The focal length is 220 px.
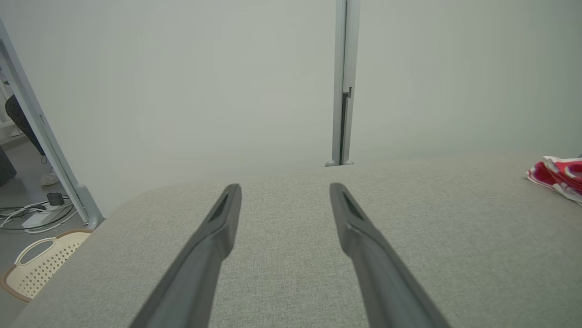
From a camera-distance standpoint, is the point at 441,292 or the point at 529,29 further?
the point at 529,29

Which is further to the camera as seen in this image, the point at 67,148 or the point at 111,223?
the point at 67,148

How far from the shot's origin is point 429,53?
2.298ft

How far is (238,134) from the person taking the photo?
79.5 cm

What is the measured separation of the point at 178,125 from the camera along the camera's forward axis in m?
0.764

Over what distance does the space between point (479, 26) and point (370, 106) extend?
1.346 feet

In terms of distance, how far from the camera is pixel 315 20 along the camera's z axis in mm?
653

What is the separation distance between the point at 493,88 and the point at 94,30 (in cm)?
131.2

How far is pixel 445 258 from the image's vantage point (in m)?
0.266

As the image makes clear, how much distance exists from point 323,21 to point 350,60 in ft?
0.465

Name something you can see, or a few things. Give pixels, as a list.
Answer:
- cream perforated basket (38,266)
- garment (557,175)

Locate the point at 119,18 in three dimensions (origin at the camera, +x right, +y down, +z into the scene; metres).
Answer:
(-0.498, -0.448, 0.610)

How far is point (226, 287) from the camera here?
25.5 centimetres

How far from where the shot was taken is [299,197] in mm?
404

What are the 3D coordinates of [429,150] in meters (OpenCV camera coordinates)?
(0.542, -0.093, 0.863)

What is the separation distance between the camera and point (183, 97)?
724mm

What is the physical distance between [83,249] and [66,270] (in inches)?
1.69
